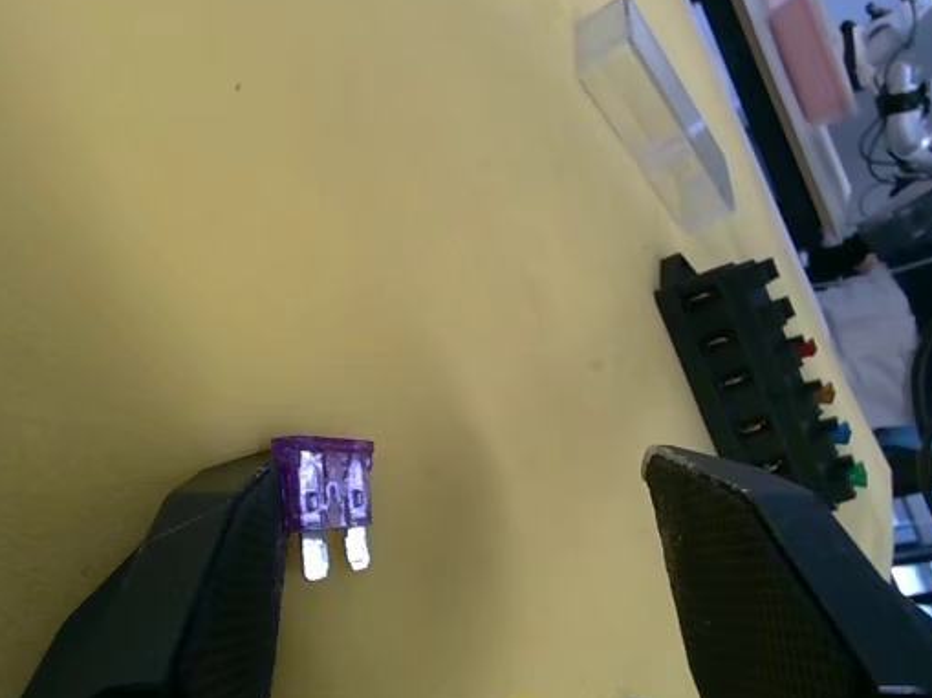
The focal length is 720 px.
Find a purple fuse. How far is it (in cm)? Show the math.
Position in the image: (321, 484)
Edge pixels: (322, 436), (322, 578)
Apparent span = 578 - 436 = 142 px
Physical span ≈ 1.9 cm
Depth = focal length × physical span / apparent span = 720 × 1.9 / 142 = 9.6 cm
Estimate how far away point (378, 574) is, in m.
0.106
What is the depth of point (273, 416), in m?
0.100
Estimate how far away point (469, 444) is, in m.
0.132
